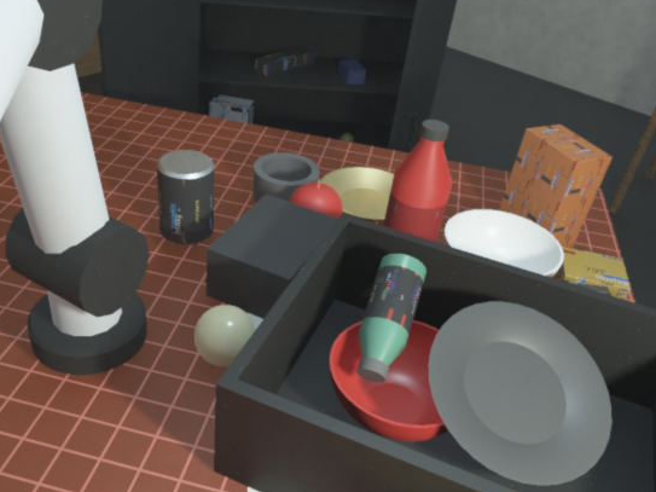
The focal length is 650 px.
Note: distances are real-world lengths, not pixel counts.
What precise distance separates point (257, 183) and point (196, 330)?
1.113 ft

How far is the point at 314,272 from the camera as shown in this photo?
0.67 metres

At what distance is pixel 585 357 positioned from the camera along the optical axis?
0.66 metres

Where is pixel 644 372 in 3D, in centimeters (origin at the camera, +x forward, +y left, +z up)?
(70.6, -33.6, -13.5)

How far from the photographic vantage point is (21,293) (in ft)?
2.47

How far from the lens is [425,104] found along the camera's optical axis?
184.4cm

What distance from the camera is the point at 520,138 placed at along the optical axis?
281.1 centimetres

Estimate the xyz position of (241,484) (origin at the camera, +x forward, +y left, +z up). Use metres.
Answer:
(0.583, 0.080, -0.219)

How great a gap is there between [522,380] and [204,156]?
480 millimetres

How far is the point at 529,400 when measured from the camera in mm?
626

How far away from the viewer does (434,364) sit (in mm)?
612

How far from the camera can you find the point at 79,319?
64.8 cm

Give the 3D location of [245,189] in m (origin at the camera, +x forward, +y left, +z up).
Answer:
(1.007, 0.129, 0.089)

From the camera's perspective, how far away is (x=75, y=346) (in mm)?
648

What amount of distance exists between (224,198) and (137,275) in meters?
0.34
